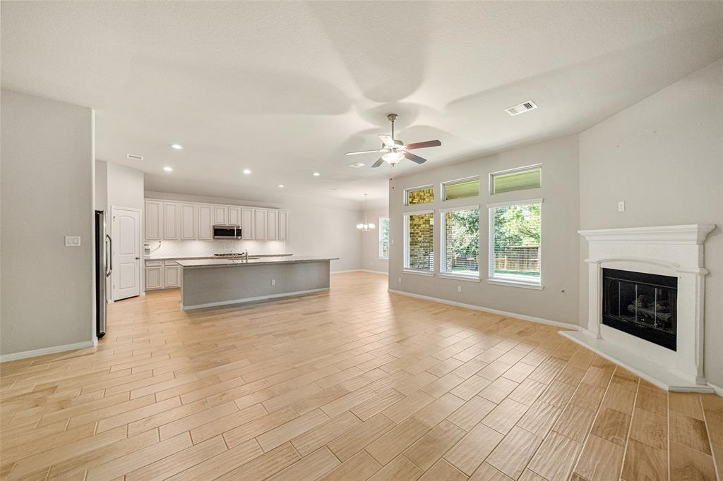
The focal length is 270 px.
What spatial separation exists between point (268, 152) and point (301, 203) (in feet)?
17.1

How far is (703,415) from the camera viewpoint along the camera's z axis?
215 cm

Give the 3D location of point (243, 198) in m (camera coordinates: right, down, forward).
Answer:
(-4.01, -1.43, 9.16)

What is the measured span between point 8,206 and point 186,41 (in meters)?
2.93

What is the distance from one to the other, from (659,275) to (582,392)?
1805 mm

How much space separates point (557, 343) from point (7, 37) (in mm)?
6533

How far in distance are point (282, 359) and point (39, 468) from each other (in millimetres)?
1808

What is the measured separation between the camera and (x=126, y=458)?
167 centimetres

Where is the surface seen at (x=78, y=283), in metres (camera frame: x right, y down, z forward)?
(-3.58, 0.54, 3.40)

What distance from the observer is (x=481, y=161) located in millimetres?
5355

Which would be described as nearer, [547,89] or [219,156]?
[547,89]

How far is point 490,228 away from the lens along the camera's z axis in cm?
524

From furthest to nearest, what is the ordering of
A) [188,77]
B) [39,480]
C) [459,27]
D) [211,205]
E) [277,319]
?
[211,205]
[277,319]
[188,77]
[459,27]
[39,480]

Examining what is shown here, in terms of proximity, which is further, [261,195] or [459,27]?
[261,195]

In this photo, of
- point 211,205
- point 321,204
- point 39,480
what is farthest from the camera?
point 321,204

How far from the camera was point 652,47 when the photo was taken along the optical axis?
2314 mm

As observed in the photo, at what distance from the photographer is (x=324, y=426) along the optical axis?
6.46ft

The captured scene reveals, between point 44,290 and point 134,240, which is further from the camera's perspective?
point 134,240

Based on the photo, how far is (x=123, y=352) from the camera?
329cm

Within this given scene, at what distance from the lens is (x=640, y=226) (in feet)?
10.5

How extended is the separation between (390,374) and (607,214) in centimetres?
362

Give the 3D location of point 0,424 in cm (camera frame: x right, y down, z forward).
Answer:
(-264, 134, 196)

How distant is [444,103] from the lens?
324 centimetres
